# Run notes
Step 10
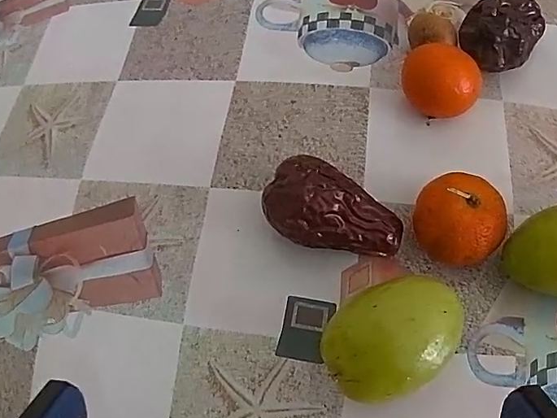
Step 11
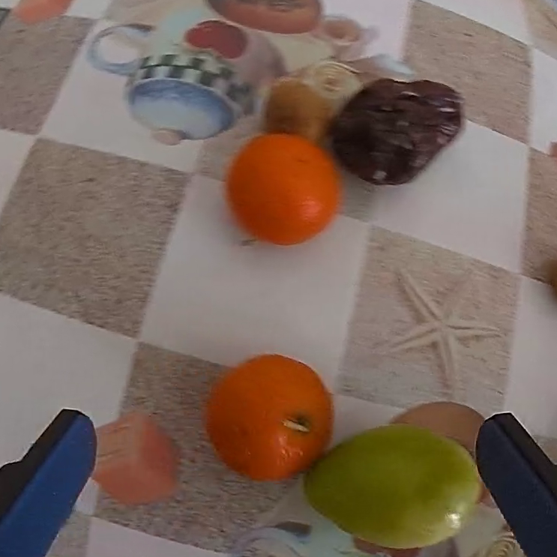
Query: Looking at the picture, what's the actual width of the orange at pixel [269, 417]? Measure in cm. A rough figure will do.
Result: 4 centimetres
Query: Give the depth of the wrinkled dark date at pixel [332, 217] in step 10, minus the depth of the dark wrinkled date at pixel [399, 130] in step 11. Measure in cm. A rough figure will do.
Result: 4 centimetres
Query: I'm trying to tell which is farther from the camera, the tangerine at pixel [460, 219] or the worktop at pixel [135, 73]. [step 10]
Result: the worktop
